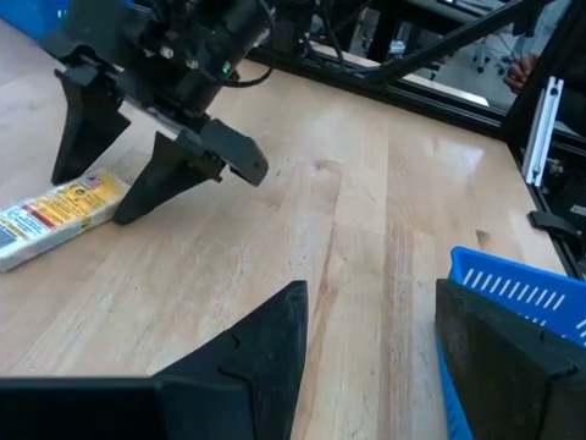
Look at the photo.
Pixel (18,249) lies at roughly 241 mm from the camera.
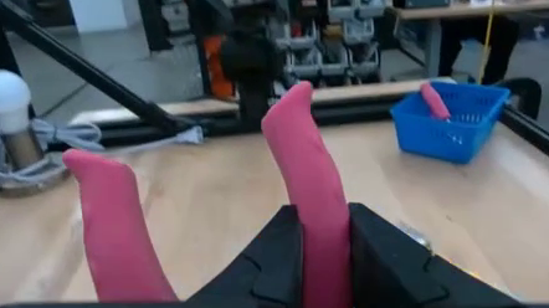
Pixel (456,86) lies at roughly 597 mm from the camera.
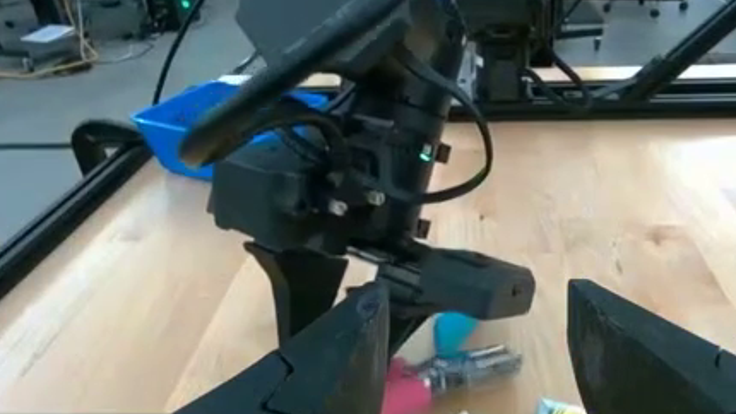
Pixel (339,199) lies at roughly 222 mm from the camera.
